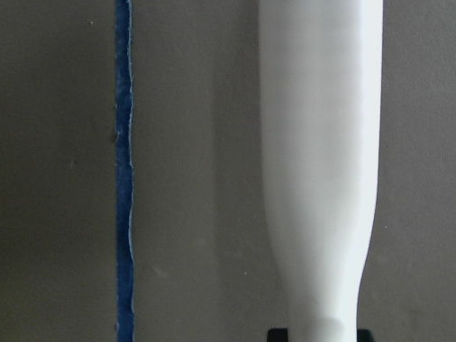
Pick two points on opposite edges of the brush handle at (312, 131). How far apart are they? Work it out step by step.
True span ≈ 3.2 cm
Edges: (262, 131), (378, 131)
Span in the image = 378 - 262 = 116 px
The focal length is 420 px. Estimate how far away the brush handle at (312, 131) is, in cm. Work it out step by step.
Depth = focal length · true span / span in the image = 420 · 3.2 / 116 = 11.6 cm
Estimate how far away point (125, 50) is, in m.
0.228
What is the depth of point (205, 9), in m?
0.226
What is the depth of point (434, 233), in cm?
23.5
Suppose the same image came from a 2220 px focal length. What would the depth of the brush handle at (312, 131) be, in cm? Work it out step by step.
Depth = focal length · true span / span in the image = 2220 · 3.2 / 116 = 61.2 cm
